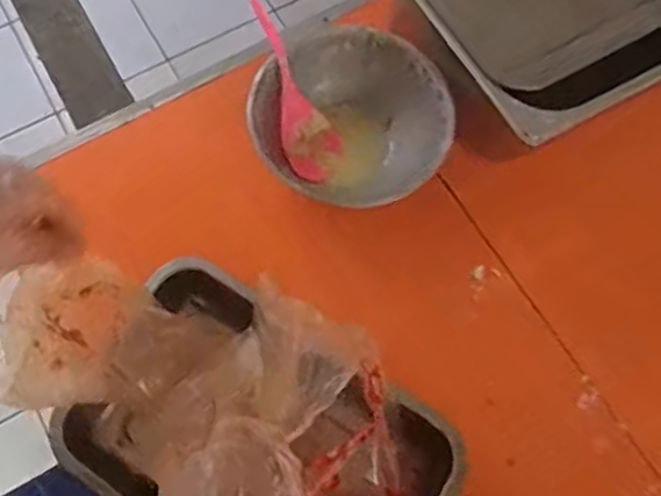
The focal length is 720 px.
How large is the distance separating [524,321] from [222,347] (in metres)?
0.318

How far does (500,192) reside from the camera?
2.898ft

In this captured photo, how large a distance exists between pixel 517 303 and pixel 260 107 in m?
0.324

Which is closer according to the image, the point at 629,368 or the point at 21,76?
the point at 629,368

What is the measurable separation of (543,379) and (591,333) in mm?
108

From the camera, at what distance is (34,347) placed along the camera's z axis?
0.538 metres

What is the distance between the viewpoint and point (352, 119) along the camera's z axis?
0.764 m

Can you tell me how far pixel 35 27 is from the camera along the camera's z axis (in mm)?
1767

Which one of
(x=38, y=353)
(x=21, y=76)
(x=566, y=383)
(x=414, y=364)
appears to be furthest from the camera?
(x=21, y=76)

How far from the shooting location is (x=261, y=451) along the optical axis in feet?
1.528

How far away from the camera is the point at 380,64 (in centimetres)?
75.3

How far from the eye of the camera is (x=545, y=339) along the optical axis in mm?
741

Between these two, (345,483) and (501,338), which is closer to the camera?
(345,483)

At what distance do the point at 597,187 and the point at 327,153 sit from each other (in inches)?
12.25

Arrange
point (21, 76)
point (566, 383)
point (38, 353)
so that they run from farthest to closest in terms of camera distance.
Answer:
point (21, 76)
point (566, 383)
point (38, 353)

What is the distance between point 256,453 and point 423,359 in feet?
1.183

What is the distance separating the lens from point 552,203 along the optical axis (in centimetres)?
86.2

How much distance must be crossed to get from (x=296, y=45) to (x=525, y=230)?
1.106 feet

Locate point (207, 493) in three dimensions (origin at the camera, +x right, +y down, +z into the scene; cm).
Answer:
(-7.5, 14.6, 44.0)

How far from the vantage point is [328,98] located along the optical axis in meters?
0.763

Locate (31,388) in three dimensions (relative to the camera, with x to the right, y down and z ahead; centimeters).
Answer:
(-22.4, 10.6, 52.8)

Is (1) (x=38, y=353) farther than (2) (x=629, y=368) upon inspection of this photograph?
No

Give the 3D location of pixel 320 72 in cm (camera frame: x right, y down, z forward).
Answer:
(-1.2, -18.6, 75.9)
